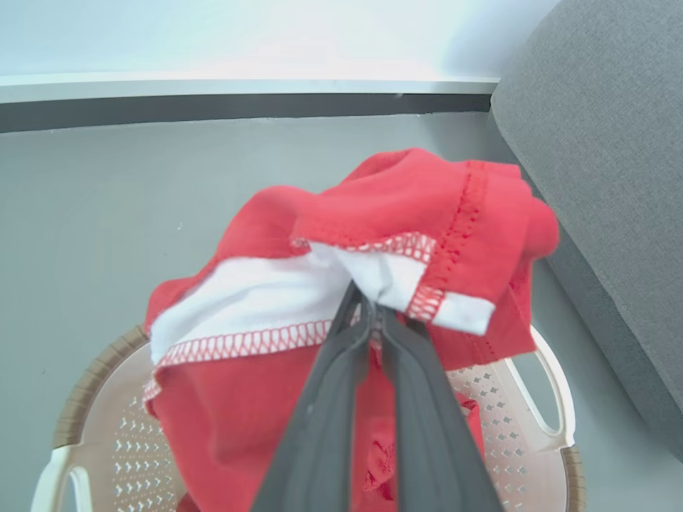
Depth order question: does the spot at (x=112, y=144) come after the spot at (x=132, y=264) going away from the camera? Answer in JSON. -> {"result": true}
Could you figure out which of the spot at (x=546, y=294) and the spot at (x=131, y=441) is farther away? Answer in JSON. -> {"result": "spot at (x=546, y=294)"}
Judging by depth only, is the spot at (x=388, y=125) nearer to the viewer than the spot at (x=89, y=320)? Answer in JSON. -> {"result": false}
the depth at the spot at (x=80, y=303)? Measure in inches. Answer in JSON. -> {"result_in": 13}
